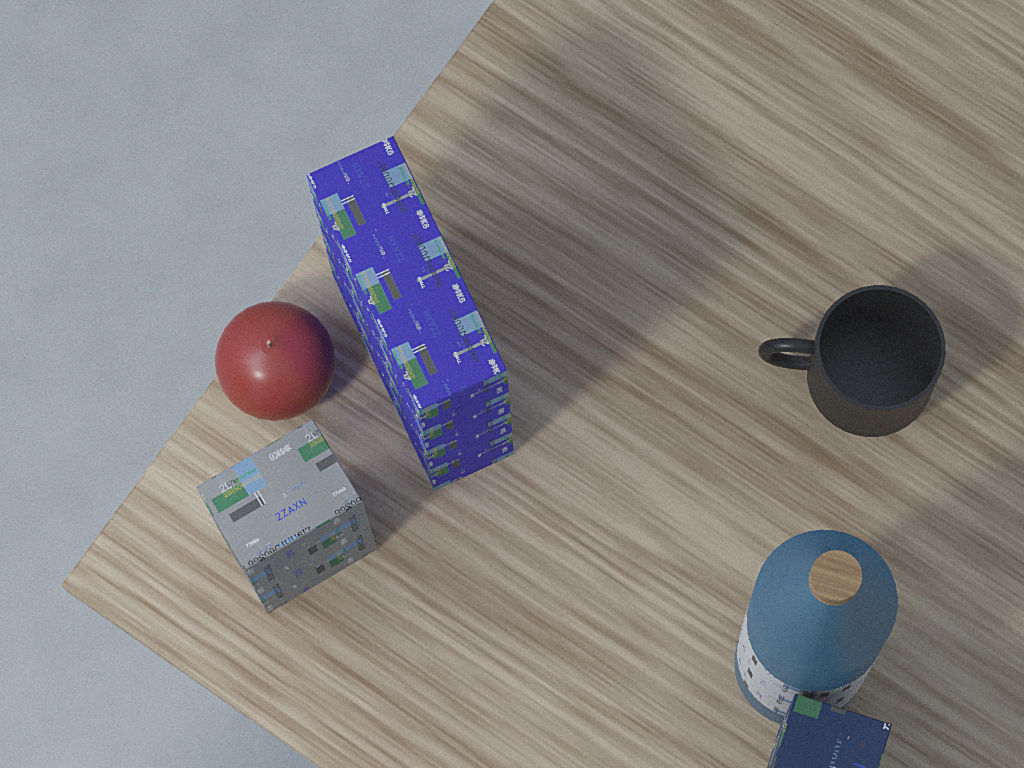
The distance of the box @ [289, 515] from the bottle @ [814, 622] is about 0.36 m.
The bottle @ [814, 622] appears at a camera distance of 1.83 m.
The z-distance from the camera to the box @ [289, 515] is 1.97 m.
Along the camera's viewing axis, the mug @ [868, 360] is 2.15 m out.
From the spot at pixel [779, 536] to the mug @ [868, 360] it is 0.14 m.
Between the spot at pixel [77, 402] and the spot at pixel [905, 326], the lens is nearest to the spot at pixel [905, 326].
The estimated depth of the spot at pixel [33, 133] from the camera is 3.00 m.
